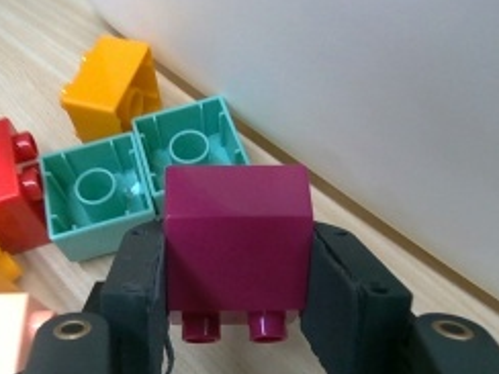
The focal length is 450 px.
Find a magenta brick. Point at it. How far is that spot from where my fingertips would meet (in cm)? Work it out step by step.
Where the fingertips would meet: pixel (230, 252), depth ≈ 11.2 cm
Magenta brick: pixel (234, 250), depth ≈ 8.2 cm
Ahead = object depth - fingertip depth = 8.2 - 11.2 = -3.0 cm
Right of the fingertips ≈ -0.2 cm
Down from the fingertips ≈ -0.2 cm
Distance = √(ahead² + right² + down²) = √((-3.0)² + (-0.2)² + (-0.2)²) = 3.0 cm
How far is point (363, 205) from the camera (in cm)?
13.9
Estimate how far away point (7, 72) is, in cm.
19.5
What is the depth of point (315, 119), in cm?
12.6
